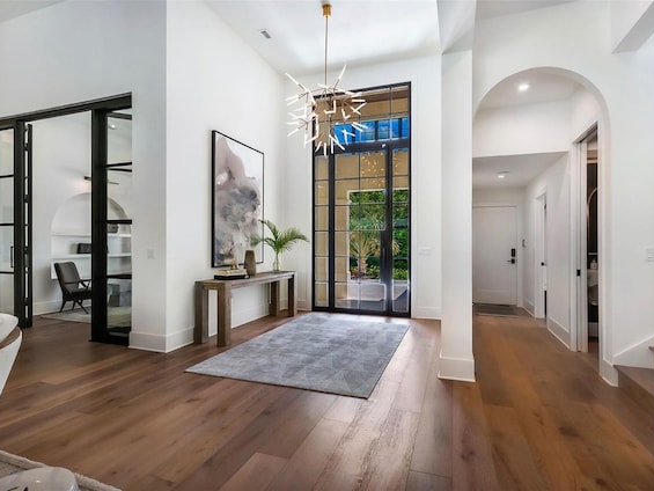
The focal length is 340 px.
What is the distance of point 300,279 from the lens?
6198mm

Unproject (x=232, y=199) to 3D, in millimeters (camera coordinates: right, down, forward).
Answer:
(-1331, -645, 4835)

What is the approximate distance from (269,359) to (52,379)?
183cm

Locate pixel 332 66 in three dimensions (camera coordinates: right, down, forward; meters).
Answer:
(0.11, -3.05, 5.77)

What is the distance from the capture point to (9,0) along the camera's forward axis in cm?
447

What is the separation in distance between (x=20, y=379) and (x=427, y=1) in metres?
5.82

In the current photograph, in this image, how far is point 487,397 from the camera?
8.27ft

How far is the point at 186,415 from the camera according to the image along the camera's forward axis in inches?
92.3

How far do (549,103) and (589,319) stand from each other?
2805 millimetres

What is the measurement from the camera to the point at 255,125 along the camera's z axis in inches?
214

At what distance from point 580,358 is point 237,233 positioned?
4452 millimetres

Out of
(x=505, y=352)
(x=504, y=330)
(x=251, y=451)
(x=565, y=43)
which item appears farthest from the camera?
(x=504, y=330)

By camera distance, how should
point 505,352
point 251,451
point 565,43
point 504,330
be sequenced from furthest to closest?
point 504,330, point 505,352, point 565,43, point 251,451

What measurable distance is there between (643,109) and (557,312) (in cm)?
263

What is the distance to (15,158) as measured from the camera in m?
4.85

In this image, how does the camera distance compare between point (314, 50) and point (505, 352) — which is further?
point (314, 50)

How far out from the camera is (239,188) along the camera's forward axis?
496 cm

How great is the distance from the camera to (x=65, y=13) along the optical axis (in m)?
4.40

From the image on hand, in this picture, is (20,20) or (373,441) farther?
(20,20)

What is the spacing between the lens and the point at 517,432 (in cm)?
202

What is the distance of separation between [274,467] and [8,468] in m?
1.36

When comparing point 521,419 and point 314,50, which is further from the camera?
point 314,50

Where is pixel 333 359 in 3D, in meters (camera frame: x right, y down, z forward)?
(0.07, 1.15, 3.39)
